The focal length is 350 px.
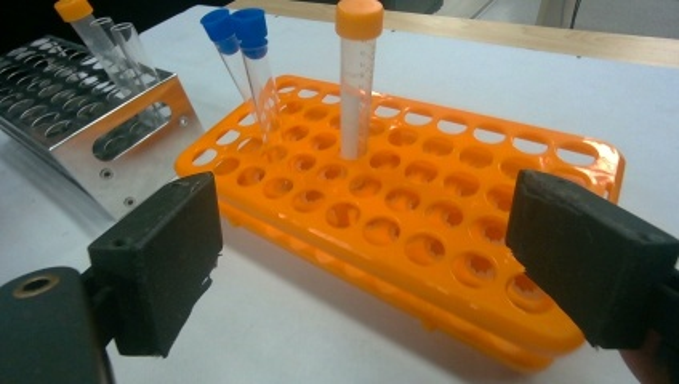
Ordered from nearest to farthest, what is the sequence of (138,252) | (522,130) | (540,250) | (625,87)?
(138,252)
(540,250)
(522,130)
(625,87)

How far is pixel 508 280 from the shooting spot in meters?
0.143

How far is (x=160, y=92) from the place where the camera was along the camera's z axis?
265 mm

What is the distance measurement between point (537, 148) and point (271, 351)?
0.192m

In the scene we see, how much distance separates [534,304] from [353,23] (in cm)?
13.6

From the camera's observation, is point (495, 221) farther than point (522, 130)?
No

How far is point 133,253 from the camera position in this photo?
62mm

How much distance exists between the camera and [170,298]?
72 millimetres

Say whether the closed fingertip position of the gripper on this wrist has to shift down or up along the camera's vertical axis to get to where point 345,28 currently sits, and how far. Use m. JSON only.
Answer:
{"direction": "up", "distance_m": 0.077}

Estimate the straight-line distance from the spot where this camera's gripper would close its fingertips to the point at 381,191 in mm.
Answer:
75

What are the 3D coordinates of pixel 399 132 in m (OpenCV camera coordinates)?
(0.038, -0.038, 0.220)

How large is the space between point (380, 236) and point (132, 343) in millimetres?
120

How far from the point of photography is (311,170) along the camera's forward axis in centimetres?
20.5

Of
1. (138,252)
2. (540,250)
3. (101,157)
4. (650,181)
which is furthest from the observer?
(101,157)

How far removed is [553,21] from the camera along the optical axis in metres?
1.355

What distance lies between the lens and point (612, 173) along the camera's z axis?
17.0 centimetres

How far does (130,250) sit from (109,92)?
25.7 cm

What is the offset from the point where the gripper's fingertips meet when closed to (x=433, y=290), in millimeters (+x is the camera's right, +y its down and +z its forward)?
(31, 35, 35)

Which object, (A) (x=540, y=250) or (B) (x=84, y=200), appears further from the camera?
(B) (x=84, y=200)

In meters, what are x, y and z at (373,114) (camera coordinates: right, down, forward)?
(0.024, -0.052, 0.236)

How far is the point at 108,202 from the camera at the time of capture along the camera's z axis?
26.1 centimetres

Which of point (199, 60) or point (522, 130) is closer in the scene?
point (522, 130)

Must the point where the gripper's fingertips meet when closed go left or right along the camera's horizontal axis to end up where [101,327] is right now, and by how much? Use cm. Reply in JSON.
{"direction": "left", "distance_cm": 5.1}

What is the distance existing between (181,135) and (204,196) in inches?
9.17

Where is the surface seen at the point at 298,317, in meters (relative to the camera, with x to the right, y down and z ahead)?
(-0.023, 0.072, 0.197)

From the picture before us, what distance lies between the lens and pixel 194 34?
0.522 metres

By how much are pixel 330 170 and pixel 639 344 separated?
0.159 m
